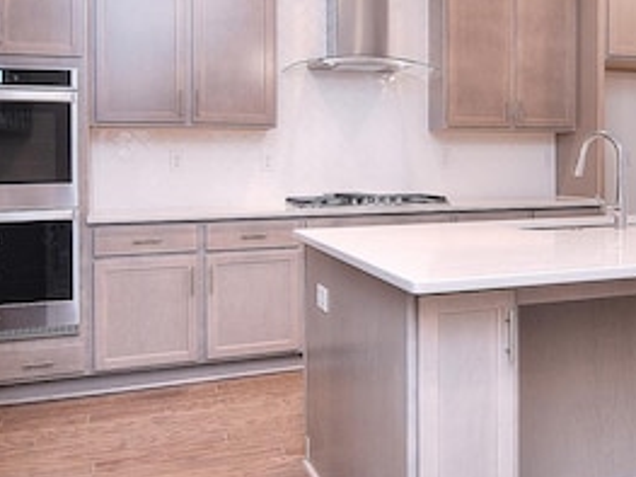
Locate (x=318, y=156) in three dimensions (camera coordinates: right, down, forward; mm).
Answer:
(18, -535, 4875)

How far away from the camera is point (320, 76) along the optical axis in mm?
4824

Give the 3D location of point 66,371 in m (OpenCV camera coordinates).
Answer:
(-1.18, 0.62, 4.04)

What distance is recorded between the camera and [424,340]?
1.89 m

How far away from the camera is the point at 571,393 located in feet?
8.39

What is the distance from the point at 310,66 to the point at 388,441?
3059mm

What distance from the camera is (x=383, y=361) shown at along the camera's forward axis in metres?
2.11

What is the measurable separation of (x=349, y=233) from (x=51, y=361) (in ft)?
6.50

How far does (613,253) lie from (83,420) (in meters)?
2.62

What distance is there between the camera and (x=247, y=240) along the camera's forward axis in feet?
13.7

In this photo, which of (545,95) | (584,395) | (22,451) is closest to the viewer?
(584,395)

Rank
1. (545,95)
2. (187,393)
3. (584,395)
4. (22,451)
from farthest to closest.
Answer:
(545,95) > (187,393) > (22,451) > (584,395)

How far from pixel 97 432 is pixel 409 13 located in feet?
9.98

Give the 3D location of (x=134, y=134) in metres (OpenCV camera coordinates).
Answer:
(-1.03, -0.62, 4.59)

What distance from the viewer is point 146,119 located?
429 cm

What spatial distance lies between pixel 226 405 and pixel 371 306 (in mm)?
1845

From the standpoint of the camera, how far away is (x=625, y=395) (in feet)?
8.54

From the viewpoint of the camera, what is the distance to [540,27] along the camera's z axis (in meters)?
4.76

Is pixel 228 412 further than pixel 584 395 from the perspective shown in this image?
Yes

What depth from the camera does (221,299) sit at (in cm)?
416

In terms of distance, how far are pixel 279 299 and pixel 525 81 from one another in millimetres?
2143

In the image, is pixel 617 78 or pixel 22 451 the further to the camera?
pixel 617 78

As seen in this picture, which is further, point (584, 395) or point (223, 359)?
point (223, 359)
